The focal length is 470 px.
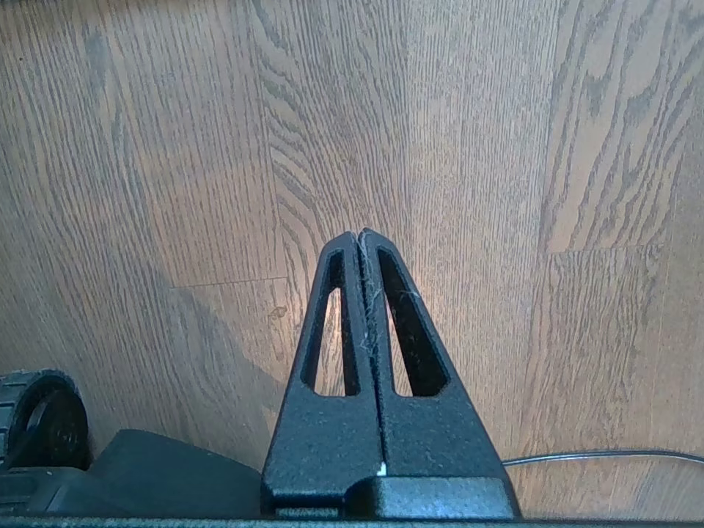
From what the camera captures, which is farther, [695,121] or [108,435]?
[108,435]

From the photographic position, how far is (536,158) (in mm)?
433

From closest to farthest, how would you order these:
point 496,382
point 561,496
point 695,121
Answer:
1. point 695,121
2. point 496,382
3. point 561,496

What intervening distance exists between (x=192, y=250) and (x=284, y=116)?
15.7 cm

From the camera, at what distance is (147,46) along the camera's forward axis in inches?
14.94

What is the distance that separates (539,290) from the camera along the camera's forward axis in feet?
1.587

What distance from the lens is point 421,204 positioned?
17.47 inches

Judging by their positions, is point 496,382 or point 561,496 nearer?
point 496,382

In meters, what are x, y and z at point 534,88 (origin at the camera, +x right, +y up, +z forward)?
(0.154, 0.149, 0.410)

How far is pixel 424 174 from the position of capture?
433 millimetres

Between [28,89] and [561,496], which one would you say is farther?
[561,496]

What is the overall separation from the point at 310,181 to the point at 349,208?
4.4 cm

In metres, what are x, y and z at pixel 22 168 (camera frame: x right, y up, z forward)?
(-0.303, 0.088, 0.412)

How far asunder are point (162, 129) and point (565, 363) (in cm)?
46.9

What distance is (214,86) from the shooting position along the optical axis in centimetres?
39.5

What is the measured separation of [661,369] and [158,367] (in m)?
0.547

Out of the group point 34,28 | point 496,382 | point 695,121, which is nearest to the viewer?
point 34,28

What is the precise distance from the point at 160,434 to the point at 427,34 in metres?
0.505

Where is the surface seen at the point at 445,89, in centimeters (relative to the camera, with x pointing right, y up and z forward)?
(7.8, 14.8, 40.6)

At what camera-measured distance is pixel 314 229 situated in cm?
44.9

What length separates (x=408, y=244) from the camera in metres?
0.459

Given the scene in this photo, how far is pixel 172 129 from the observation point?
0.407 m

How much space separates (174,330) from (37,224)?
16.7 cm
